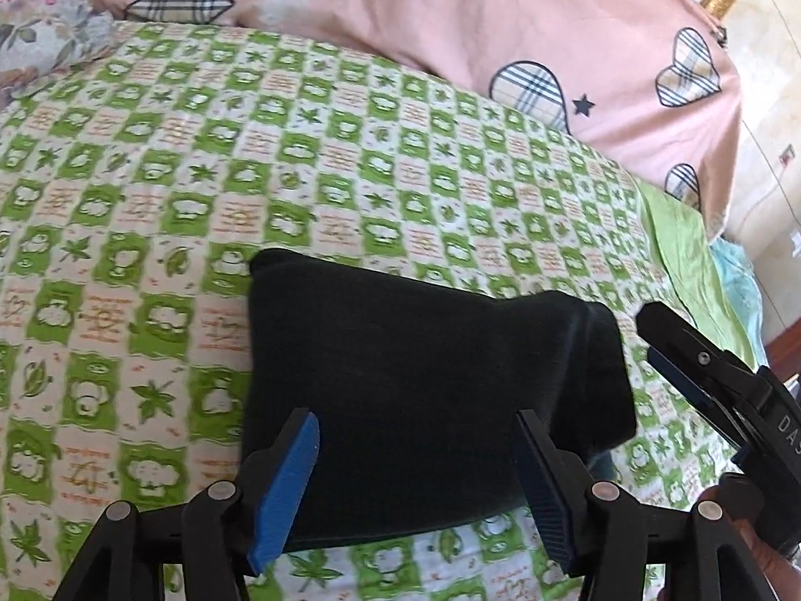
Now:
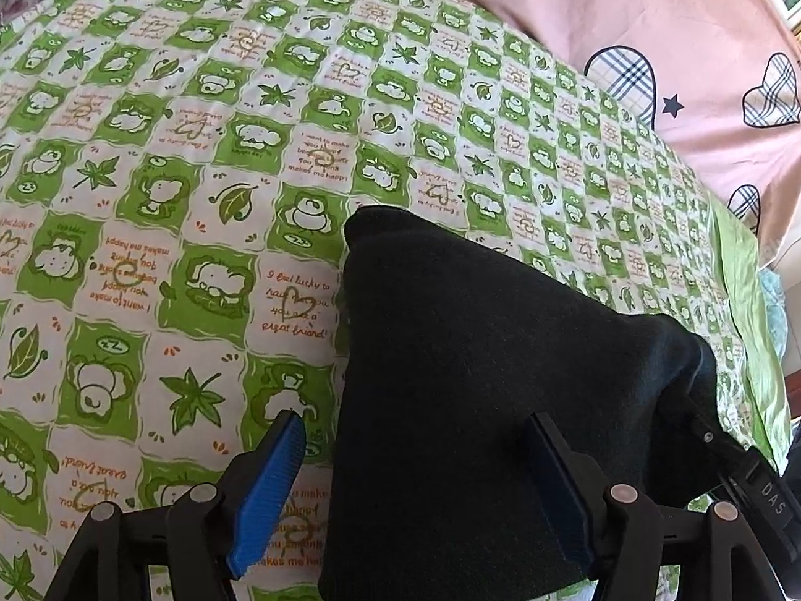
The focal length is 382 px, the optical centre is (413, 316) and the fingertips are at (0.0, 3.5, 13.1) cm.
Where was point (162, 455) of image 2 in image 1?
[134, 439]
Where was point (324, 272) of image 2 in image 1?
[244, 304]
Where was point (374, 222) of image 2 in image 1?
[261, 261]
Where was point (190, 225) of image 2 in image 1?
[146, 281]
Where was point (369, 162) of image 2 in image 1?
[277, 215]
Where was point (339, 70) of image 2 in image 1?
[252, 142]
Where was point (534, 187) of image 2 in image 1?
[434, 209]
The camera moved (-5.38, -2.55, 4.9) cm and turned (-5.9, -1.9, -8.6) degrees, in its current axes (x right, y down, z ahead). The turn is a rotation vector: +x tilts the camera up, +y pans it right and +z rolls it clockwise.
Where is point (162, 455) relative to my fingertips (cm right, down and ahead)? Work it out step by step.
Same point in image 1: (134, 439)
Lens distortion: large, but it has little effect on this depth
Corrected for the turn = (134, 439) rotated by (5.9, 1.9, 8.6) degrees = (147, 355)
Parallax in y = 355 - 455 = -100 px
Pixels from centre = 355 - 316 = 39 px
Depth = (focal length * move down - pixels from centre * move ahead) / parallax = (382 * (-2.55) - 39 * 4.9) / (-100) = (-974.1 - 191.1) / (-100) = -1165.2 / (-100) = 11.7 cm
Right of the camera: about -9.7 cm
Down from the camera: about 5.3 cm
Offset = (right, down, depth) - fingertips = (-9.7, 5.3, 11.7) - (0.0, 3.5, 13.1) = (-9.7, 1.8, -1.4) cm
Would the fingertips close on that exact spot? no
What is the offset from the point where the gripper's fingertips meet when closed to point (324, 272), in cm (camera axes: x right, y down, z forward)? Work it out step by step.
Same point in image 1: (244, 304)
Lens distortion: too large to triangulate
Depth: about 17.9 cm
Right of the camera = (x - centre x) * depth / focal length = (324 - 413) * 17.9 / 382 = -4.2 cm
Down from the camera = (y - centre y) * depth / focal length = (272 - 316) * 17.9 / 382 = -2.1 cm
Offset = (right, down, depth) - fingertips = (-4.2, -2.1, 17.9) - (0.0, 3.5, 13.1) = (-4.2, -5.6, 4.8) cm
Would the fingertips close on that exact spot? no
